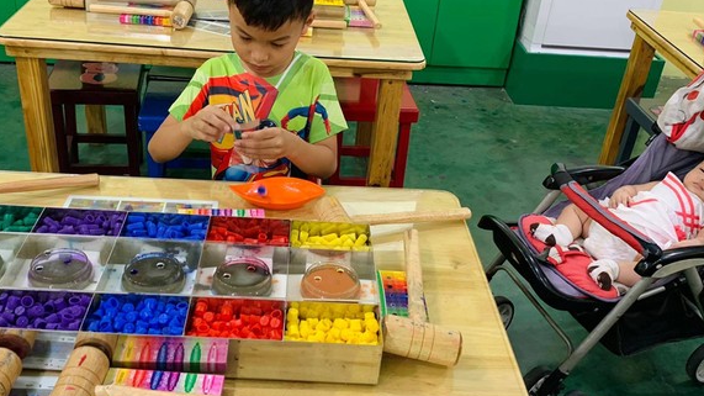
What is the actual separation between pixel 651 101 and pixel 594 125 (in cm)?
91

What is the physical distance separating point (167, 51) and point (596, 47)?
276cm

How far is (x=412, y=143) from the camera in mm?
3550

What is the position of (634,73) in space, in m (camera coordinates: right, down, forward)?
(1.28, -0.57, 3.16)

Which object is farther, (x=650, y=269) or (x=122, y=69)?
(x=122, y=69)

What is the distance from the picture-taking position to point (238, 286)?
110cm

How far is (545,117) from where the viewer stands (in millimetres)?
4003

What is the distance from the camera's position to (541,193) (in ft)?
10.6

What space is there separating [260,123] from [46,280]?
27.3 inches

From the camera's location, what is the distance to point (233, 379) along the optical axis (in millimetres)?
1048

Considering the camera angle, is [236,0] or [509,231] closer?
[236,0]

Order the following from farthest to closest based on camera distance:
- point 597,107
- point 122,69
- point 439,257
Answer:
point 597,107 → point 122,69 → point 439,257

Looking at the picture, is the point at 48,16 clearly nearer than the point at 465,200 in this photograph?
Yes

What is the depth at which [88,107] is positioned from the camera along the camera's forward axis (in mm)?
3101

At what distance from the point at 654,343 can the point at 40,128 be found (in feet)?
6.68

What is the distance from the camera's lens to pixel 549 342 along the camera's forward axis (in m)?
2.36

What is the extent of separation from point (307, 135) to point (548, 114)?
2.64m

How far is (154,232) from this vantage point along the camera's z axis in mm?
1222

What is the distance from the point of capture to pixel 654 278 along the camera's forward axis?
1729 millimetres

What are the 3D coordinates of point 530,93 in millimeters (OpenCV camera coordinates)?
(1057, -620, 4102)

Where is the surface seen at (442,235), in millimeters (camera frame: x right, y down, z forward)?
(185, 76, 1427)

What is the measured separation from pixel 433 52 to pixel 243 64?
104 inches

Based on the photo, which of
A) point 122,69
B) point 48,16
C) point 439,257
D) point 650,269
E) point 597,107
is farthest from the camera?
point 597,107
